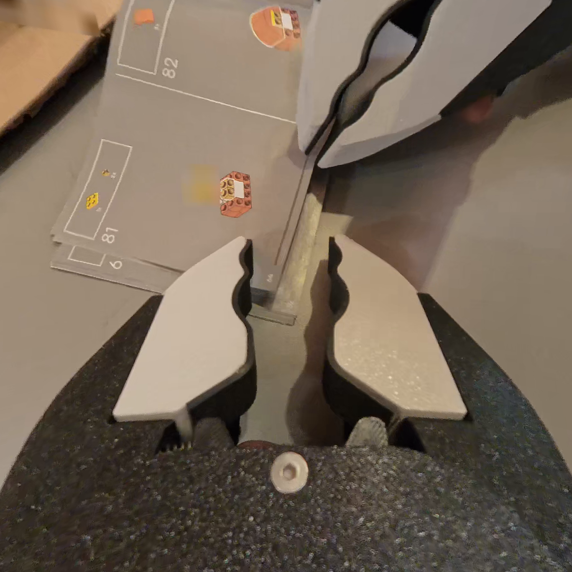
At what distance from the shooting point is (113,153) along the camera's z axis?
167 millimetres

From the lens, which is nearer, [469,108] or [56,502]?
[56,502]

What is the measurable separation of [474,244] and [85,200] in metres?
0.209

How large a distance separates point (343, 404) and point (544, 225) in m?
0.164

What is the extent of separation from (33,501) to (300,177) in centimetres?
14.9

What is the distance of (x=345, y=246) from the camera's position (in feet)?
0.375

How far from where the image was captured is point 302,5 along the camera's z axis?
0.575 ft

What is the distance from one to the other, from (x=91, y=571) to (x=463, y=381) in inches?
2.81

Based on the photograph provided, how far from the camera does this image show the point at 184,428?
0.066 meters

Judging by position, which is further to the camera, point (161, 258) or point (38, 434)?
point (161, 258)

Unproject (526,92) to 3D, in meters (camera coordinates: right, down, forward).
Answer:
(0.151, -0.122, 0.181)

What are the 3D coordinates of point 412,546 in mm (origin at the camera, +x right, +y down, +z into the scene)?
(17, 35, 45)

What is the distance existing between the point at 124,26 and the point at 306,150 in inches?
4.92

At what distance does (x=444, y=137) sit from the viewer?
0.574 feet

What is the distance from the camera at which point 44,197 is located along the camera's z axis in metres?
0.170

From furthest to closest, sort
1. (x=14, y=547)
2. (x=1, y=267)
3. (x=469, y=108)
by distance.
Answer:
1. (x=1, y=267)
2. (x=469, y=108)
3. (x=14, y=547)

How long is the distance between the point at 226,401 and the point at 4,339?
0.471 ft

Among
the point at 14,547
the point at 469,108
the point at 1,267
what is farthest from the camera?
the point at 1,267

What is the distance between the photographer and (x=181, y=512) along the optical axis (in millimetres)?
48

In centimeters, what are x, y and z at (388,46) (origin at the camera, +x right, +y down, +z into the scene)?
(6.9, -15.9, 19.1)

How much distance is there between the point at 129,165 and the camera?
0.166m

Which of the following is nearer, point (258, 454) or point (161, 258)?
point (258, 454)

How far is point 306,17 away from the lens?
159mm
